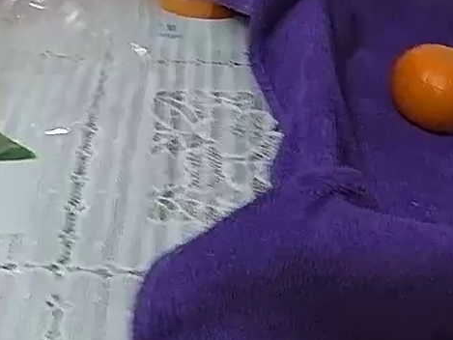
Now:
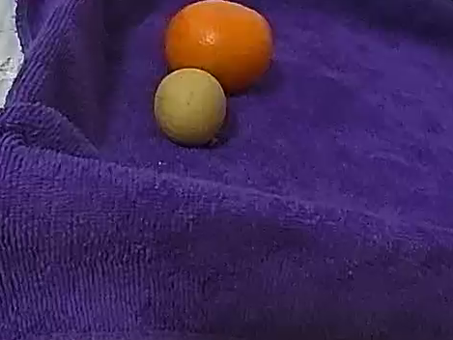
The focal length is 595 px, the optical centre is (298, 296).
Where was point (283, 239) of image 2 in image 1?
out of view
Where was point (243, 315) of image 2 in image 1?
out of view
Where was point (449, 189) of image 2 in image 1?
out of view
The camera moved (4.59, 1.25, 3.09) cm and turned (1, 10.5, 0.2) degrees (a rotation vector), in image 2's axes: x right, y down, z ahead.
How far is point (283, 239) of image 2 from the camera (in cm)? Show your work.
Match in image 1: out of view, so can't triangulate
Depth by eye ≈ 13.3 cm
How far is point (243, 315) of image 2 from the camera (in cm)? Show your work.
Match in image 1: out of view, so can't triangulate
Depth by eye ≈ 14.1 cm
